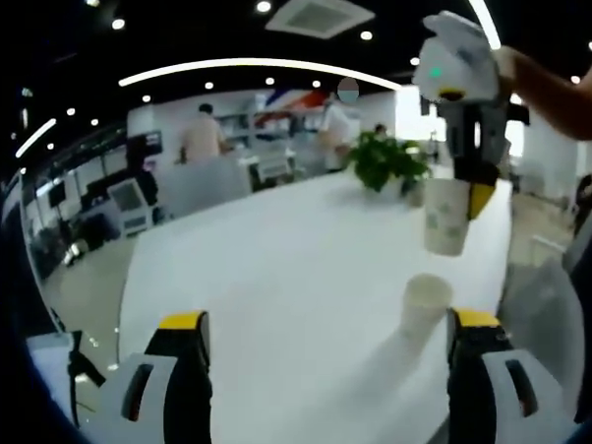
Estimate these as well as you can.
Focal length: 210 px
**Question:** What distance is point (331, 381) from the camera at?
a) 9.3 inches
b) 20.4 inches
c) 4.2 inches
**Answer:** a

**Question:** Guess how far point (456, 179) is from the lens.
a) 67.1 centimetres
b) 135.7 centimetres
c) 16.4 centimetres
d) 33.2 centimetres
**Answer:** c

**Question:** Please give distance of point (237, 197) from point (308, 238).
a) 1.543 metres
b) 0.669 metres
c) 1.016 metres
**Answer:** b

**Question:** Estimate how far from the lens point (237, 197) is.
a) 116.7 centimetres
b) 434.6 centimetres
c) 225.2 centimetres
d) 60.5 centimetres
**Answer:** a

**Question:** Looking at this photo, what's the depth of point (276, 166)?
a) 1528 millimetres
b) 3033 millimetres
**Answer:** b

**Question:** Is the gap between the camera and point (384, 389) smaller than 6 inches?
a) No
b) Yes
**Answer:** a

